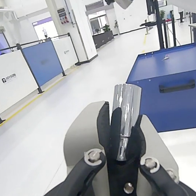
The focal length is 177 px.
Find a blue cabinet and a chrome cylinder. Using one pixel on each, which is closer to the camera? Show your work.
Blue cabinet: at (181, 84), depth ≈ 69.3 cm
Chrome cylinder: at (127, 114), depth ≈ 11.7 cm
Comparison: 11.7 < 69.3
Answer: chrome cylinder
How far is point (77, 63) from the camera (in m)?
6.339
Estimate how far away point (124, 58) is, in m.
5.337
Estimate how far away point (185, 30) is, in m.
4.678
